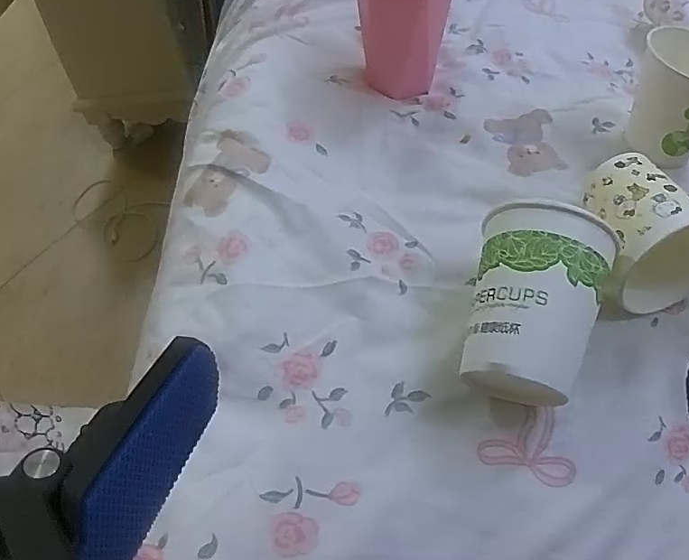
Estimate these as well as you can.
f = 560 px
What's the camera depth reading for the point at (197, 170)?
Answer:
13.9 in
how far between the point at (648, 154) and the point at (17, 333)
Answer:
38.8 in
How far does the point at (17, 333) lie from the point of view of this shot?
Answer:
34.5 in
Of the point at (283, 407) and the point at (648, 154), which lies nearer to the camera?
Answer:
the point at (283, 407)
